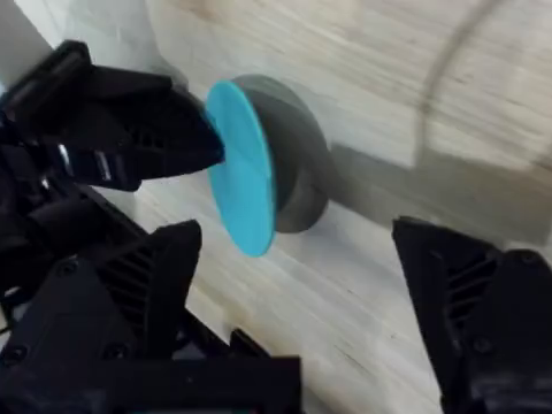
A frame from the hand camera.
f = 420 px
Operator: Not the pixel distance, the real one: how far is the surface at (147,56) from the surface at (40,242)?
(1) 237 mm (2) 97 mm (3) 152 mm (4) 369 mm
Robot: 1
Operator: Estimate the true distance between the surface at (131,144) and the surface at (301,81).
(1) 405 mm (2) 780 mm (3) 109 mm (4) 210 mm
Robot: 3
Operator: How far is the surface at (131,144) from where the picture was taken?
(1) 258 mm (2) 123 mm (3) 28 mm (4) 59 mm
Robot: 1
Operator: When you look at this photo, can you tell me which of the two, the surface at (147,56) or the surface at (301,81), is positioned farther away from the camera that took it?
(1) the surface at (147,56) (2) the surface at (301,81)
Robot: 1
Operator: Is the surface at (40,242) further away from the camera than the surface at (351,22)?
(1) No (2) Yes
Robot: 2
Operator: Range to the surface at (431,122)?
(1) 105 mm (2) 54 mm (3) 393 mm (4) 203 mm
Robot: 4
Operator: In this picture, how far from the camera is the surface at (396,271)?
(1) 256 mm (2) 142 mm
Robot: 1
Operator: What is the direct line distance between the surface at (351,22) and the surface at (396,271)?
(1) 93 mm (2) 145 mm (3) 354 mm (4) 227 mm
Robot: 2
